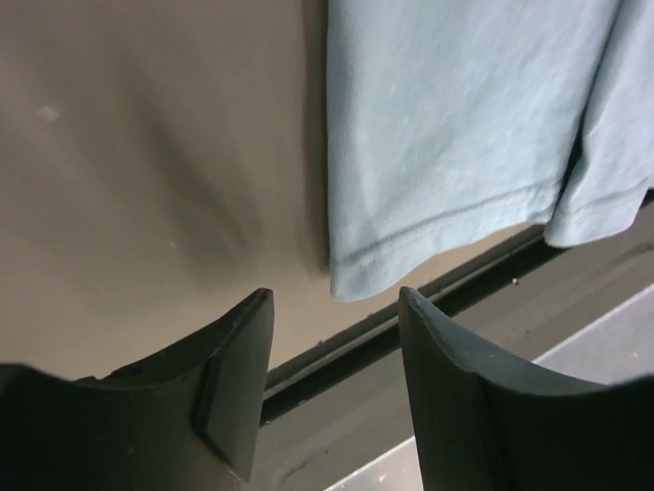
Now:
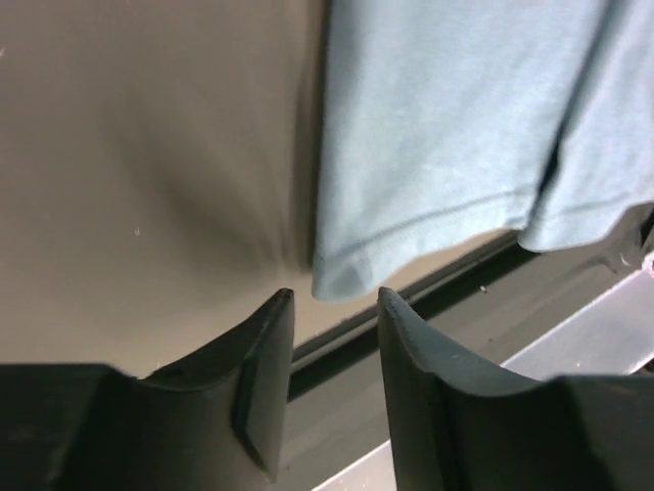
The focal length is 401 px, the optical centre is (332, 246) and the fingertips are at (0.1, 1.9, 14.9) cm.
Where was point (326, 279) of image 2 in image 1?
[342, 280]
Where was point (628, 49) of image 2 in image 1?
[650, 34]
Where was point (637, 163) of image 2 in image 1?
out of view
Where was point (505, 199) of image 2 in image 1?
[525, 195]
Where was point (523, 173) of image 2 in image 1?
[543, 167]
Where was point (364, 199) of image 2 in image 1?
[374, 204]
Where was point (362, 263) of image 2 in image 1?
[375, 264]
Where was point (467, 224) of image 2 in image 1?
[486, 221]
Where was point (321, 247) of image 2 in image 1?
[334, 250]
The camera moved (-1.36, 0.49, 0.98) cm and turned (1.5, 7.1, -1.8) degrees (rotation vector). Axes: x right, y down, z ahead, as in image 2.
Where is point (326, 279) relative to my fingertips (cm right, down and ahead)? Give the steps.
Match in image 1: (342, 280)
Lens distortion: small
Corrected for the turn = (342, 280) rotated by (-1.5, -7.1, 1.8) degrees = (291, 290)
Disparity in x = 291 - 326 = -35 px
Pixels from centre = 291 - 332 = -41 px
Depth = (focal length * move right - pixels from centre * move ahead) / disparity = (401 * (-1.36) - (-41) * 0.98) / (-35) = (-545.36 - (-40.18)) / (-35) = -505.18 / (-35) = 14.4 cm
Right of the camera = (x - centre x) * depth / focal length = (326 - 332) * 14.4 / 401 = -0.2 cm
Down from the camera = (y - centre y) * depth / focal length = (279 - 246) * 14.4 / 401 = 1.2 cm
Offset = (right, down, depth) - fingertips = (-0.2, 1.2, 14.4) - (0.1, 1.9, 14.9) = (-0.3, -0.7, -0.5) cm
Would the fingertips close on that exact spot? yes
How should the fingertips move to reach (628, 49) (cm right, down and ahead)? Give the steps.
Match in image 1: (650, 34)
Lens distortion: small
Corrected for the turn = (650, 34) rotated by (-1.5, -7.1, 1.8) degrees = (578, 72)
Disparity in x = 578 - 628 = -50 px
Pixels from centre = 578 - 332 = 246 px
Depth = (focal length * move right - pixels from centre * move ahead) / disparity = (401 * (-1.36) - 246 * 0.98) / (-50) = (-545.36 - 241.08) / (-50) = -786.44 / (-50) = 15.7 cm
Right of the camera ≈ 11.8 cm
Down from the camera ≈ -7.8 cm
Offset = (right, down, depth) - fingertips = (11.8, -7.8, 15.7) - (0.1, 1.9, 14.9) = (11.7, -9.7, 0.8) cm
Would the fingertips close on that exact spot? no
